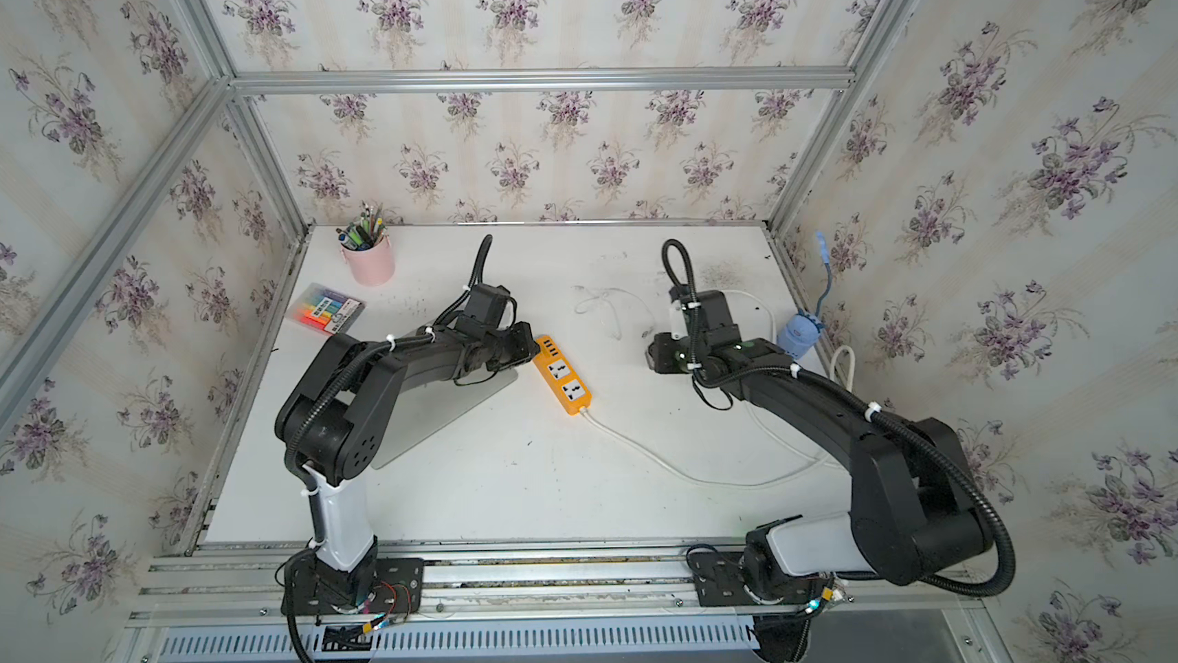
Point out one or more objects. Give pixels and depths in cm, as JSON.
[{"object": "pink pen cup", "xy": [374, 266], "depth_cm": 104.3}, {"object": "pens in cup", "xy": [370, 230], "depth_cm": 104.9}, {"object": "white power strip cord", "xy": [590, 435], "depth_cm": 89.7}]
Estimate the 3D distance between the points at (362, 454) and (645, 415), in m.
0.559
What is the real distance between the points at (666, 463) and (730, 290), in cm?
43.6
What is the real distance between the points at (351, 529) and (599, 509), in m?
0.397
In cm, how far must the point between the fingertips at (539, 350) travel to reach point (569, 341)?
7.1
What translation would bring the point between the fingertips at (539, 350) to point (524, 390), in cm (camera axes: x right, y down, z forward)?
-2.9, 7.4, -1.3
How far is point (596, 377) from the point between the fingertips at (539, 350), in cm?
11.9
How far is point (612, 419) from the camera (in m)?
0.906
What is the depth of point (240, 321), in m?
1.001
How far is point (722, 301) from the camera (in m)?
0.704
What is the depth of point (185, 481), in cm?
84.5
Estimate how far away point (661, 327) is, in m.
1.036
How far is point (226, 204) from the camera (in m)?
0.973
